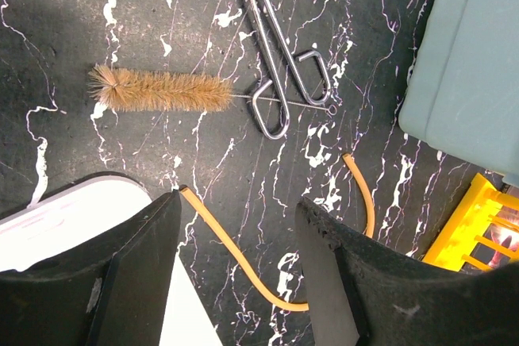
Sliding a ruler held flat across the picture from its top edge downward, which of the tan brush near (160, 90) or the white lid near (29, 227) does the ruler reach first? The tan brush
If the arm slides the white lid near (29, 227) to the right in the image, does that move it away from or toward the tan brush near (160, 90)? Toward
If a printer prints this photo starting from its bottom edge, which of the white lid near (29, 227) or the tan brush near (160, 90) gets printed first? The white lid
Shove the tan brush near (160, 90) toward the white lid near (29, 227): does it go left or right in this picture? Left
